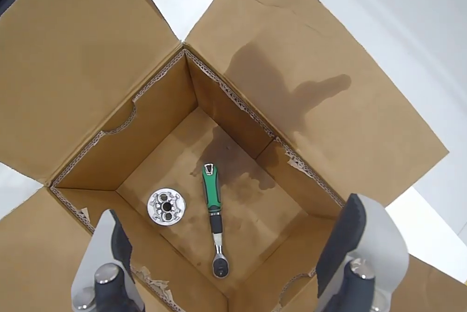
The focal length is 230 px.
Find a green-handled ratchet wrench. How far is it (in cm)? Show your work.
Position in the image: (209, 170)
Edges: (209, 163), (221, 278)
Span in pixels = √((221 − 209)² + (278 − 163)²) = 116 px
Physical span ≈ 19.7 cm
Distance = focal length × physical span ÷ span in pixels = 230 × 19.7 ÷ 116 = 39.1 cm
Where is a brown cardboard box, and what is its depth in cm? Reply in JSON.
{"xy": [89, 97], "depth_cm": 23.1}
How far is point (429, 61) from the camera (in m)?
1.166
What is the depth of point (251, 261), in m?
0.407
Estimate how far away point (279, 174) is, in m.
0.360
